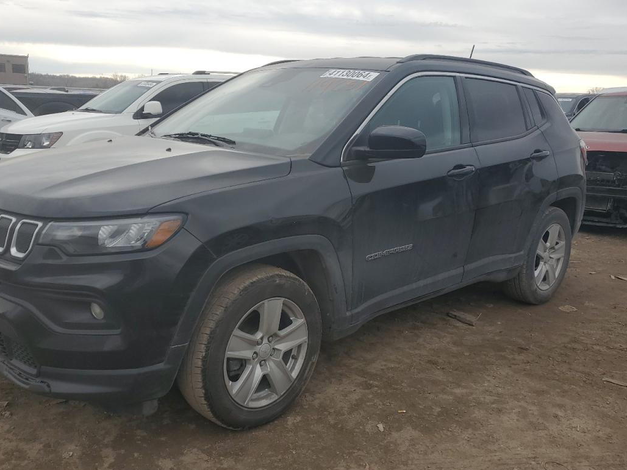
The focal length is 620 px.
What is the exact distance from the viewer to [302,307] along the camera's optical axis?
3071 millimetres

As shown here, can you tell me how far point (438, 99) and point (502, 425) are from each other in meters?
2.02

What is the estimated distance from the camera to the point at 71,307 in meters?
2.45

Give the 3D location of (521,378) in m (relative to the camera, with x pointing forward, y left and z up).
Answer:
(3.80, -1.26, -0.87)

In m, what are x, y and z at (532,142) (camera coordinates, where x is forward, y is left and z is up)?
(4.66, -1.61, 0.67)

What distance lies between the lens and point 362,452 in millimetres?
2907

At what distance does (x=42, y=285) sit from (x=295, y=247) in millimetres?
1147

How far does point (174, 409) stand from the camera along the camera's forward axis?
10.5 ft

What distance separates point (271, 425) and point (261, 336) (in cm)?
50

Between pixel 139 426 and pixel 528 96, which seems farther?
pixel 528 96

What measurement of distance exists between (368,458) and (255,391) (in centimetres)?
62

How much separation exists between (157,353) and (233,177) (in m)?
0.86

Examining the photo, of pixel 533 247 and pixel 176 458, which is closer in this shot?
pixel 176 458

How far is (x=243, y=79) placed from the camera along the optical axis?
4.42m

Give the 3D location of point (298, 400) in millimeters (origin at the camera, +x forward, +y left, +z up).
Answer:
(3349, 81, -898)

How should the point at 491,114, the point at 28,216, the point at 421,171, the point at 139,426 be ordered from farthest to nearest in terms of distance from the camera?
the point at 491,114 → the point at 421,171 → the point at 139,426 → the point at 28,216

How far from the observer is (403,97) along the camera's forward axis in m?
3.74

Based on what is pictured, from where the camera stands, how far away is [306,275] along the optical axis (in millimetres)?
3235

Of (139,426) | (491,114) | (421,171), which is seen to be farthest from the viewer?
(491,114)

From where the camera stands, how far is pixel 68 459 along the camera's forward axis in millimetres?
2729

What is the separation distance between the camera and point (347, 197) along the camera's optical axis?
3231 millimetres

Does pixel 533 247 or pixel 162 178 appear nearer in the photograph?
pixel 162 178

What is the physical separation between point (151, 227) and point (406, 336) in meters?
2.39
